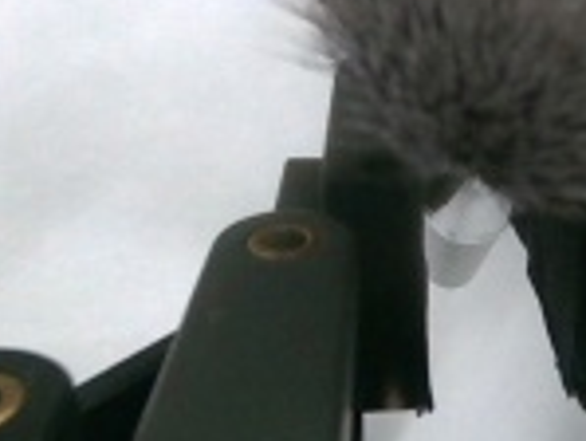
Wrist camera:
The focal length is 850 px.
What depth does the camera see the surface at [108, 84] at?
Approximately 23.8 cm

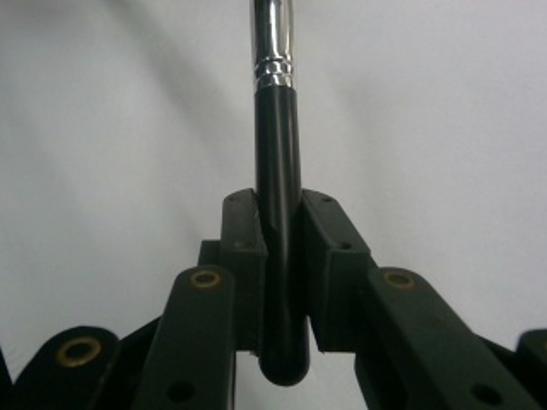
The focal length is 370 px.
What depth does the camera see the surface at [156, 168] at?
Approximately 18.6 cm

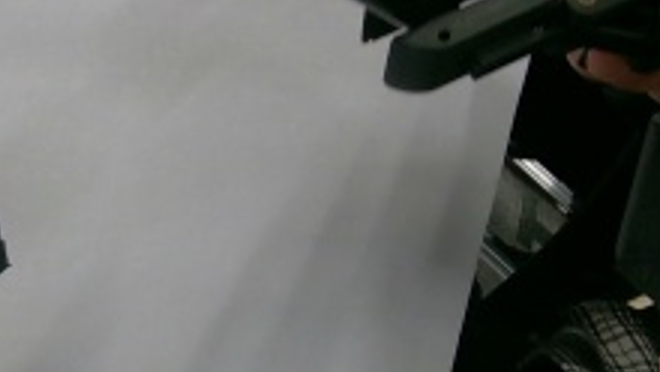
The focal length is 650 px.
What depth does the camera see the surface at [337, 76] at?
Approximately 32.6 cm

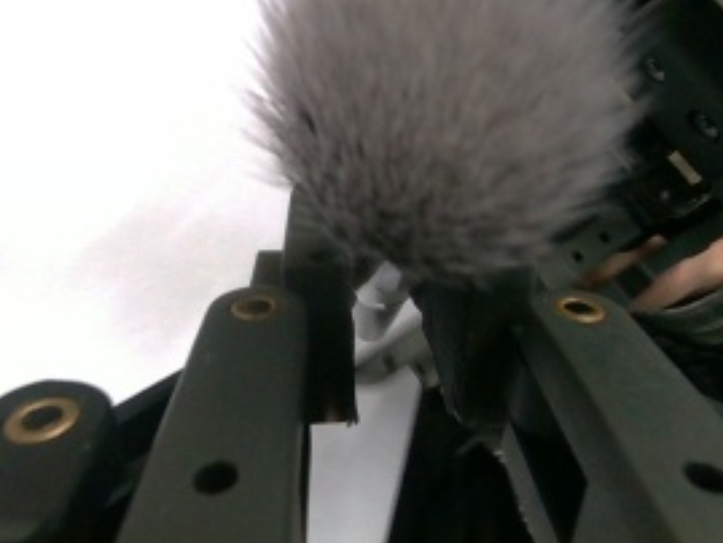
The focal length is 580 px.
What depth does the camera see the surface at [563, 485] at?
Approximately 7.4 cm

